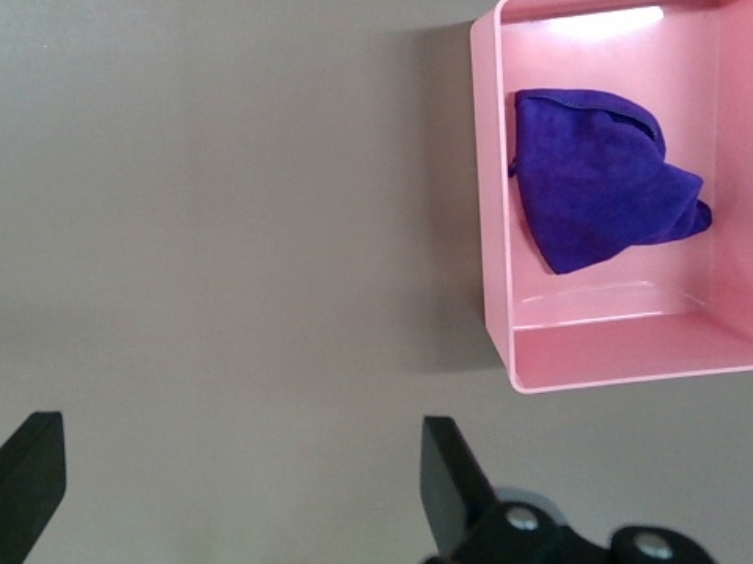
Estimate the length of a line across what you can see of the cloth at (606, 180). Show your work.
True span ≈ 14.6 cm
Opposite edges: (580, 90), (626, 248)
Span in the image = √((626 − 580)² + (248 − 90)²) = 165 px
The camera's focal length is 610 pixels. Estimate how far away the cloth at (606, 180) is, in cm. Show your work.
Distance from the camera = focal length × true span / span in the image = 610 × 14.6 / 165 = 54.0 cm
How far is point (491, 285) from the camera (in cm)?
55.1
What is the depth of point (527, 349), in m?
0.562
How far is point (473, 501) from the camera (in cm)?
11.4
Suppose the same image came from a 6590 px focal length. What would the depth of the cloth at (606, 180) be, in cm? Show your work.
Distance from the camera = focal length × true span / span in the image = 6590 × 14.6 / 165 = 583.1 cm
